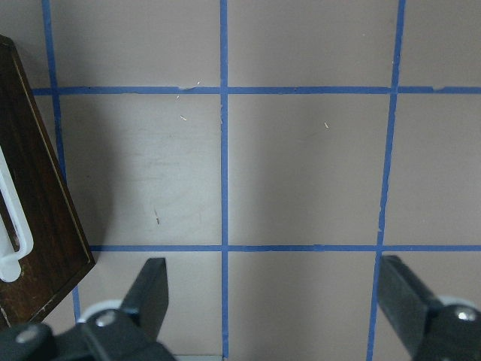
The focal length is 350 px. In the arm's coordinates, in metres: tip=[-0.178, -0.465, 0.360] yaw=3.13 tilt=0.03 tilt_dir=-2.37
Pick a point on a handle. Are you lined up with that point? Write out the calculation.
Handle: pixel (10, 270)
Going straight down, the gripper lands at: (255, 160)
Offset right in the picture ≈ -0.259 m
Offset up in the picture ≈ -0.087 m
Picture right, in the arm's axes = (cos(yaw), sin(yaw)) = (cos(3.13), sin(3.13)) = (-1.000, 0.012)
Picture up, in the arm's axes = (-sin(yaw), cos(yaw)) = (-0.012, -1.000)
Move = offset right × picture right + offset up × picture up = -0.259 × (-1.000, 0.012) + (-0.087) × (-0.012, -1.000) = (0.260, 0.084) m
Target = tip + move = (-0.178, -0.465) + (0.260, 0.084) = (0.082, -0.381) m
Distance to move = √(0.260² + 0.084²) = 0.273 m
Lined up (within 0.02 m)? 0.273 ≥ 0.02, so no
